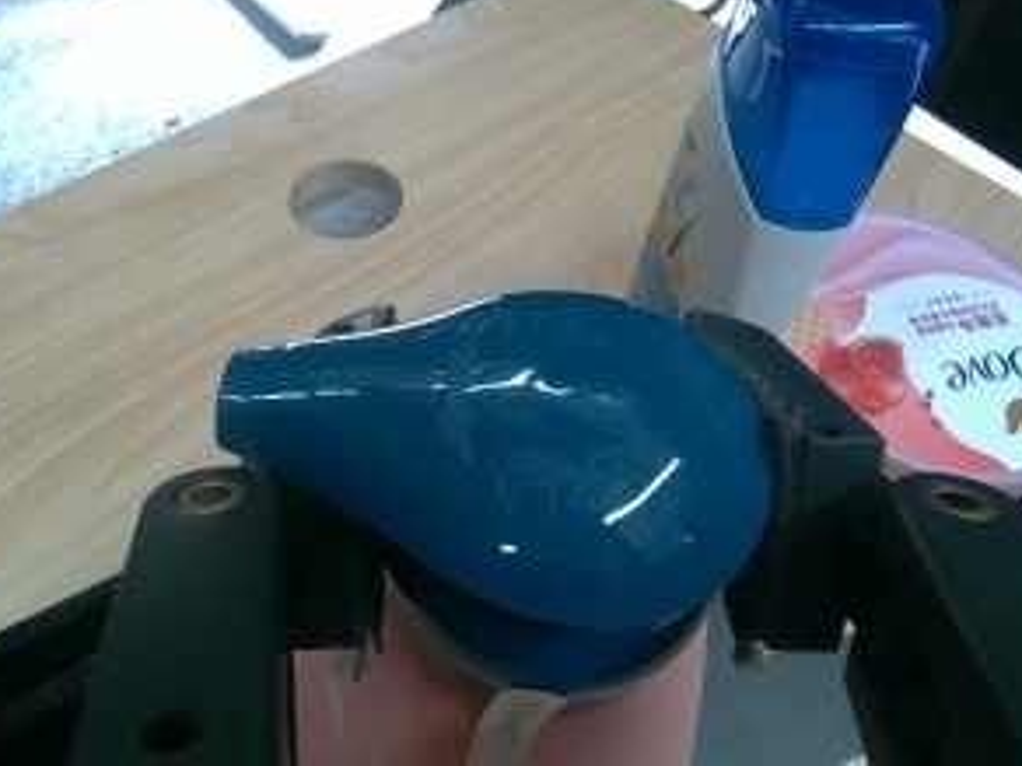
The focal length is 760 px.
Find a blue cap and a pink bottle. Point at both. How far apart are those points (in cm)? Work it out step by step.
Blue cap: pixel (775, 120), depth ≈ 14.3 cm
Pink bottle: pixel (498, 697), depth ≈ 8.6 cm
Difference across the image ≈ 9.9 cm
Depth difference = 14.3 − 8.6 = 5.7 cm
Straight-line distance = √(difference across the image² + depth difference²) = √(9.9² + 5.7²) = 11.4 cm
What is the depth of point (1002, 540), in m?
0.065
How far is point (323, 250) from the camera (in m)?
0.318
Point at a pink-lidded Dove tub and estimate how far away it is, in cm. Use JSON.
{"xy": [953, 365], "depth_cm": 20.9}
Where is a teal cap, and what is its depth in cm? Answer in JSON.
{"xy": [498, 452], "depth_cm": 7.2}
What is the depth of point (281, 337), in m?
0.291
